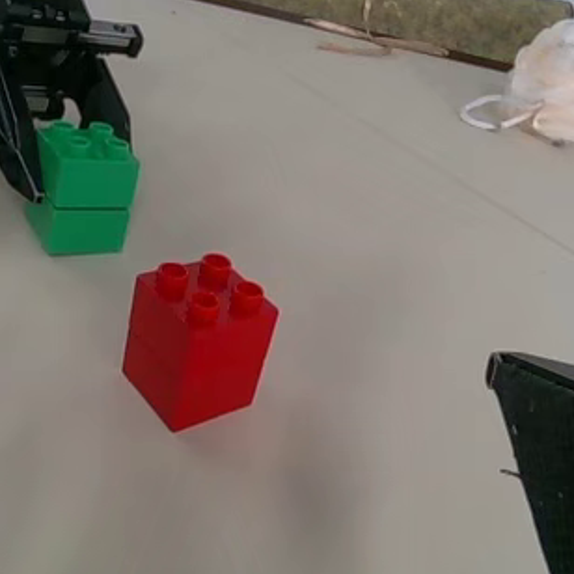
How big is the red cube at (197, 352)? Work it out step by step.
Real size ≈ 5.2 cm
Endpoints: (185, 429), (214, 254)
Size in the image = √((214 − 185)² + (429 − 254)²) = 177 px
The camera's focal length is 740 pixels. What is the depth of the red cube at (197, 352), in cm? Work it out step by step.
Distance from the camera = focal length × real size / size in the image = 740 × 5.2 / 177 = 21.7 cm
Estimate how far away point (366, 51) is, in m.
0.639
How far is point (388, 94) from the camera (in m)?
0.545
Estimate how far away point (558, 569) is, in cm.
8.5
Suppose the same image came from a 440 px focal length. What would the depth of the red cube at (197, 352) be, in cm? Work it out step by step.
Distance from the camera = focal length × real size / size in the image = 440 × 5.2 / 177 = 12.9 cm
